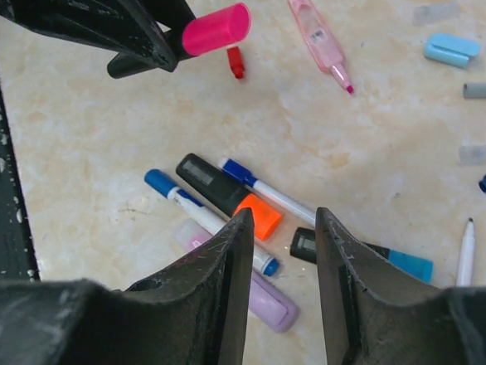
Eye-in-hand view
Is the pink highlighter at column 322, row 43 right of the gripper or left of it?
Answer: right
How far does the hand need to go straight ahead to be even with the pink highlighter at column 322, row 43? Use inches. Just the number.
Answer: 9.2
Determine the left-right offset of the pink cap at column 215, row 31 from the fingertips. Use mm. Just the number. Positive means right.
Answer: -37
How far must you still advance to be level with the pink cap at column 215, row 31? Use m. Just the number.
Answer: 0.092
